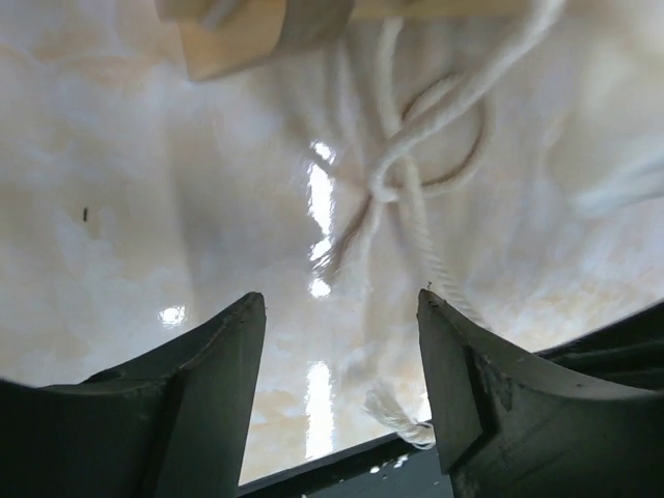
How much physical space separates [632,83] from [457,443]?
0.243 m

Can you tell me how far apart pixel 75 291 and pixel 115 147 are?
0.052m

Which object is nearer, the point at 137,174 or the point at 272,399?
the point at 137,174

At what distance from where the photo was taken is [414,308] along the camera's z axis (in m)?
0.213

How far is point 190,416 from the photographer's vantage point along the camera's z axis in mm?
78

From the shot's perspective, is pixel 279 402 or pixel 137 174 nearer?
pixel 137 174

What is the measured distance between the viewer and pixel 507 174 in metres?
0.213

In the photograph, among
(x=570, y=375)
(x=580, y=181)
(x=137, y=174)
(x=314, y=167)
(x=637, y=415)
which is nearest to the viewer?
(x=637, y=415)

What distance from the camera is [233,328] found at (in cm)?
10.8

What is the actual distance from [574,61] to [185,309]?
0.225 m

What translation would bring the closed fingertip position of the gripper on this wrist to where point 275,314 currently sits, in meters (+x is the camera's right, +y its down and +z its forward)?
(-0.028, 0.009, 0.029)

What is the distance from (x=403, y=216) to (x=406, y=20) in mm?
82

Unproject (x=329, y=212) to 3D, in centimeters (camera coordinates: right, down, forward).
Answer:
(-0.3, -1.6, 17.4)

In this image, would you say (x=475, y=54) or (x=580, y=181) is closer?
(x=475, y=54)

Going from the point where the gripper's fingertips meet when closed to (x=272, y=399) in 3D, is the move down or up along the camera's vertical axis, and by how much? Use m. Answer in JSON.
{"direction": "down", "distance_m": 0.052}

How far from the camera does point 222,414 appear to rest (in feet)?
0.322

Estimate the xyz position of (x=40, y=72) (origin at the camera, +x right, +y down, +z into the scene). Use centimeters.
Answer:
(-8.7, -5.2, 11.8)

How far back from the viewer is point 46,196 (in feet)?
0.420

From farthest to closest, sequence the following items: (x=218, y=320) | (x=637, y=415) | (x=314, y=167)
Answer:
(x=314, y=167) > (x=218, y=320) > (x=637, y=415)

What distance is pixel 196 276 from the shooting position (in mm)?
157

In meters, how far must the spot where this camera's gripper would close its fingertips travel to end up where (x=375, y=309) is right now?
0.056

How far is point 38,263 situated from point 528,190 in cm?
22.7

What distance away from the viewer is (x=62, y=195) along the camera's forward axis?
0.130m

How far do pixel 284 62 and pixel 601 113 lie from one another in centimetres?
18.9

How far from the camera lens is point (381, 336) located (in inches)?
8.23

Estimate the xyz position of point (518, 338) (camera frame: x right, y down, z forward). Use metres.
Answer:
(0.117, 0.058, 0.261)

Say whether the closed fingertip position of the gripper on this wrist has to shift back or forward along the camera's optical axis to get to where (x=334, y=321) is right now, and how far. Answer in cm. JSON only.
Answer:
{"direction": "forward", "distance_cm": 4.3}
